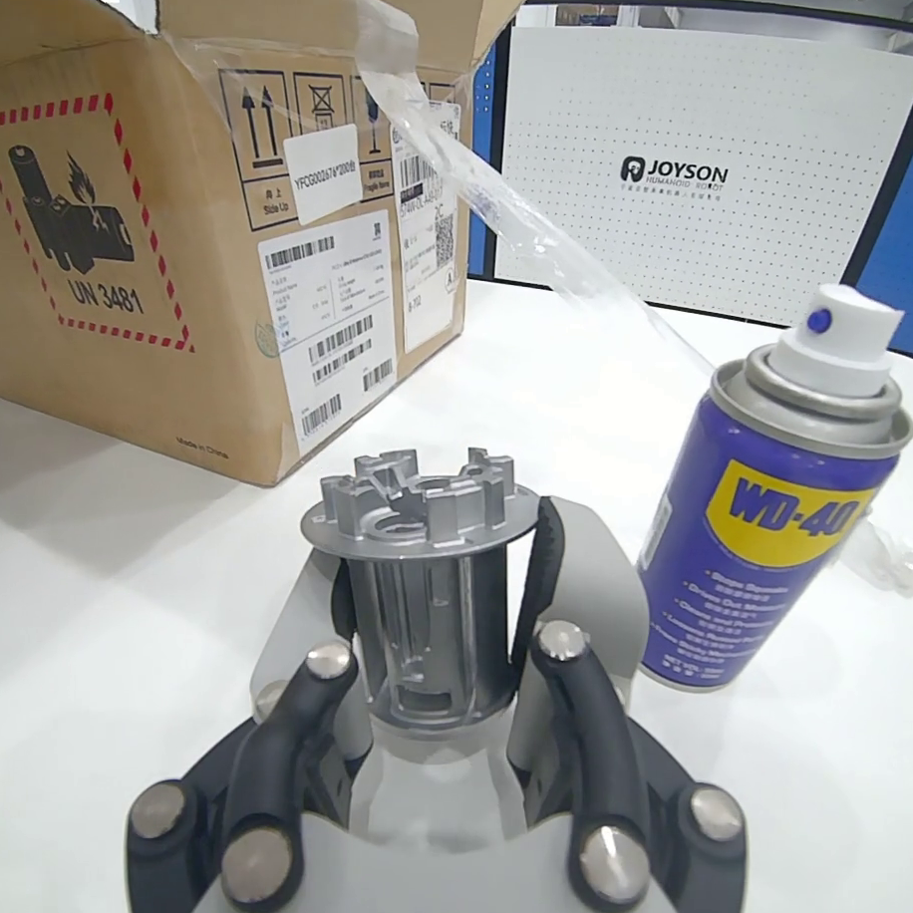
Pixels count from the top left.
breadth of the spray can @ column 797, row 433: 4.2 cm
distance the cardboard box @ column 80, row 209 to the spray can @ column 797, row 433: 24.4 cm
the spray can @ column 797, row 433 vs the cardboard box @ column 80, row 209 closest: the spray can
